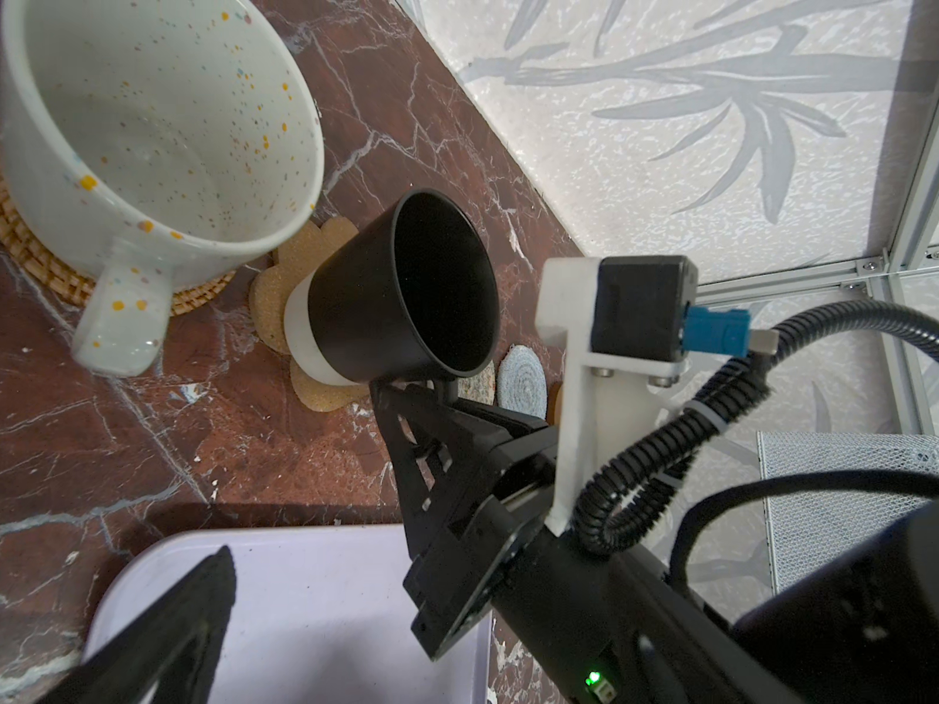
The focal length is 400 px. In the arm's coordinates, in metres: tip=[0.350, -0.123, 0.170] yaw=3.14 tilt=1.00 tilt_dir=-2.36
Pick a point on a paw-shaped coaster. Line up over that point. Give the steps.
Paw-shaped coaster: at (269, 306)
Going straight down, the gripper lands at: (177, 499)
Error right in the picture ≈ 0.038 m
Error up in the picture ≈ 0.100 m
Picture right, in the arm's axes = (cos(yaw), sin(yaw)) = (cos(3.14), sin(3.14)) = (-1.000, 0.002)
Picture up, in the arm's axes = (-sin(yaw), cos(yaw)) = (-0.002, -1.000)
Move = error right · picture right + error up · picture up = 0.038 · (-1.000, 0.002) + 0.100 · (-0.002, -1.000) = (-0.038, -0.100) m
New position = tip + move = (0.350, -0.123) + (-0.038, -0.100) = (0.312, -0.223) m
Distance to move = √((-0.038)² + (-0.100)²) = 0.107 m
Already lined up (within 0.02 m)? 0.107 ≥ 0.02, so no
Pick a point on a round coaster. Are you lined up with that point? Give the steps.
Round coaster: at (10, 233)
Going straight down, the gripper lands at: (177, 499)
Error right in the picture ≈ -0.072 m
Error up in the picture ≈ 0.107 m
Picture right, in the arm's axes = (cos(yaw), sin(yaw)) = (cos(3.14), sin(3.14)) = (-1.000, 0.002)
Picture up, in the arm's axes = (-sin(yaw), cos(yaw)) = (-0.002, -1.000)
Move = error right · picture right + error up · picture up = -0.072 · (-1.000, 0.002) + 0.107 · (-0.002, -1.000) = (0.072, -0.107) m
New position = tip + move = (0.350, -0.123) + (0.072, -0.107) = (0.422, -0.230) m
Distance to move = √(0.072² + (-0.107)²) = 0.129 m
Lined up (within 0.02 m)? 0.129 ≥ 0.02, so no
